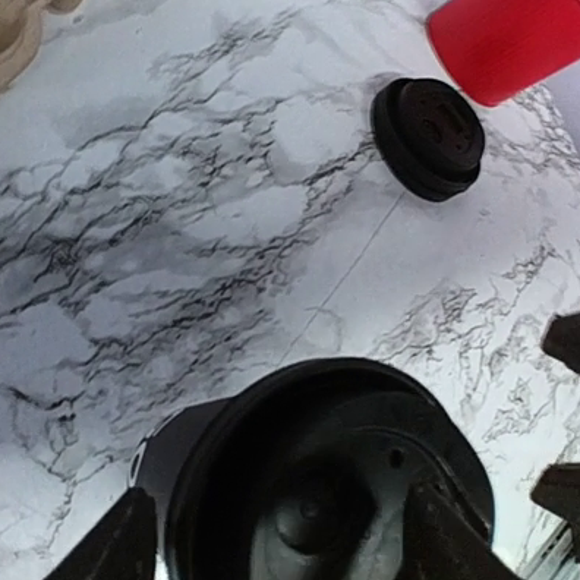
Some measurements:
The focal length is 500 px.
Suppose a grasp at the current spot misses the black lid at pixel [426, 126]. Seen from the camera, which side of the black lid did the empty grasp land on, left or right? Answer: Left.
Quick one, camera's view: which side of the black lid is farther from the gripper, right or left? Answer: Right.
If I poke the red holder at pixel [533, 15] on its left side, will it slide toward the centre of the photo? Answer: No.
